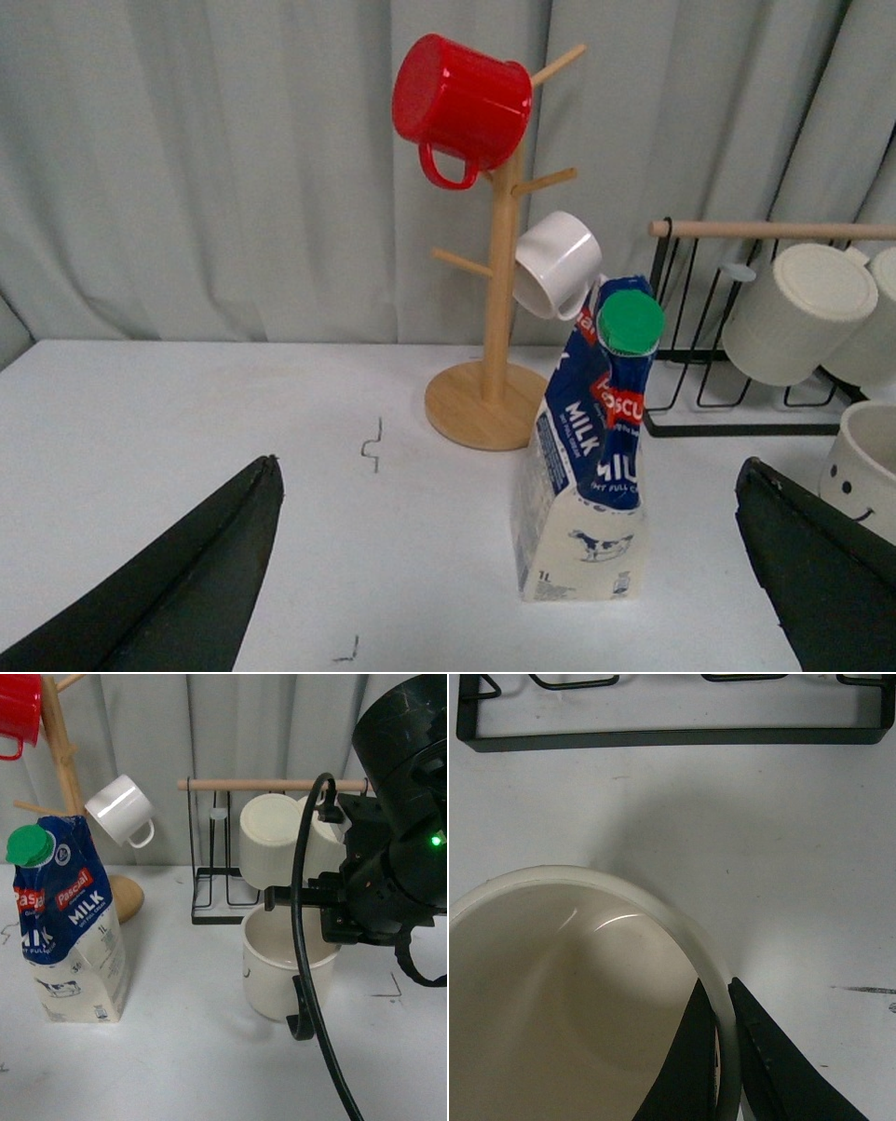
Please report the distance between the fingertips and the cup at pixel (868, 471). In millimeters, please. Tell me briefly.
Estimated at 362 mm.
gripper to the milk at pixel (595, 462): go left or go right? Answer in a sentence.
Pretty sure it's right.
What's the distance from my viewpoint to the milk at pixel (595, 462)? In millimeters, please. Tell me briefly.
Depth: 285 mm.
Based on the hand-eye camera, up or down to aim at the milk at pixel (595, 462)? Answer in a sentence.
Move the hand down.
